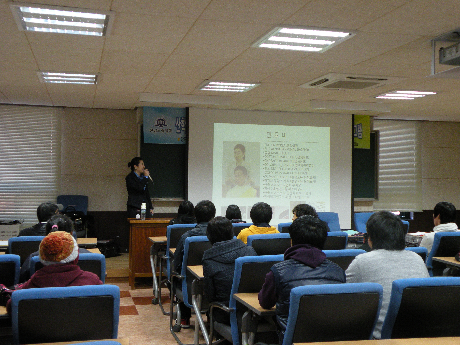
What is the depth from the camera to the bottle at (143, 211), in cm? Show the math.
Edges: (143, 202), (143, 220)
True span across the line of sight ~ 23.9 cm
Span in pixels = 220 - 202 = 18 px
Focal length ~ 560 px
Distance = focal length * true span / span in pixels = 560 * 23.9 / 18 = 743.6 cm
